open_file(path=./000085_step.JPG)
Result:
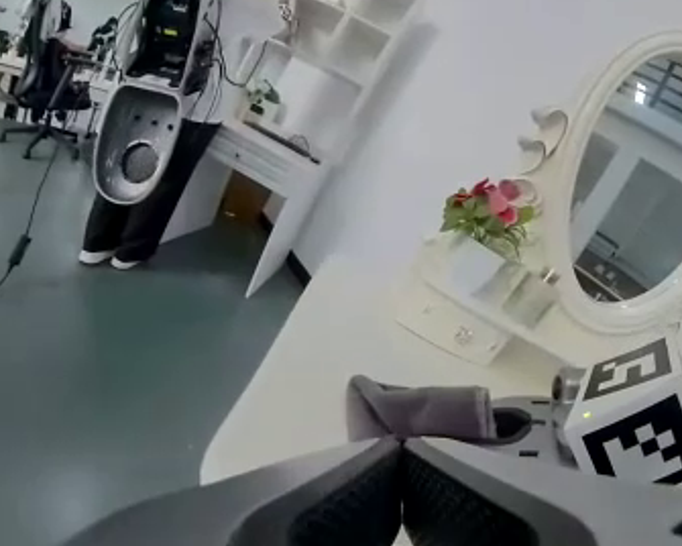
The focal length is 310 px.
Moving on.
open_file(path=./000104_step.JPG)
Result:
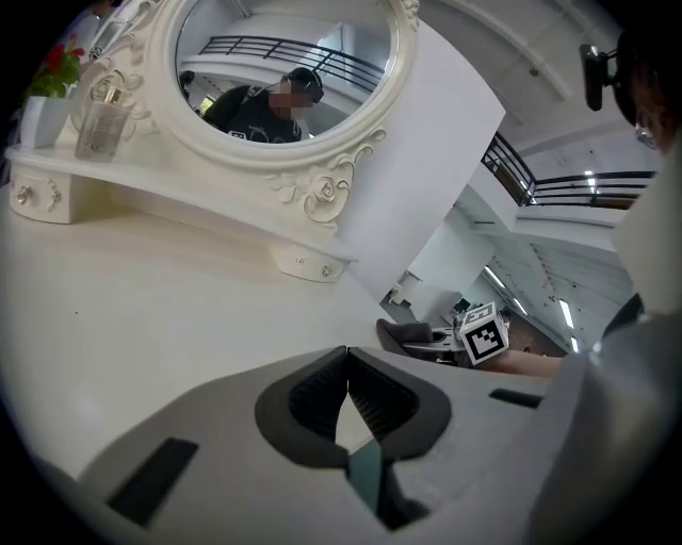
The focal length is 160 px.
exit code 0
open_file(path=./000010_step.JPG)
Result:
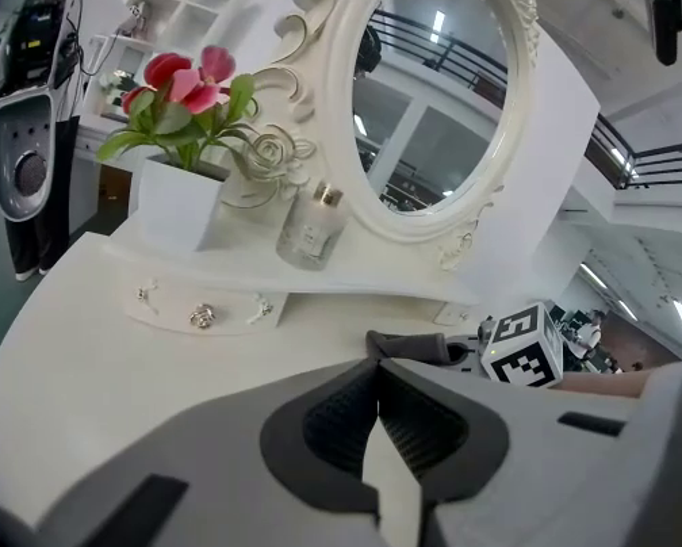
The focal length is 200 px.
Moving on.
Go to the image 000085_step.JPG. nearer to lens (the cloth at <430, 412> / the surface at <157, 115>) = The cloth at <430, 412>.
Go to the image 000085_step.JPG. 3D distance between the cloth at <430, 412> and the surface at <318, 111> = 2.47 metres.
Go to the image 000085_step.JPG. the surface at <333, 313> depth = 0.38 metres.
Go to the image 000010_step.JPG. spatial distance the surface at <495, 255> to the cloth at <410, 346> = 0.60 metres.
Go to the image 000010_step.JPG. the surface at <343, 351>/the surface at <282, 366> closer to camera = The surface at <282, 366>.
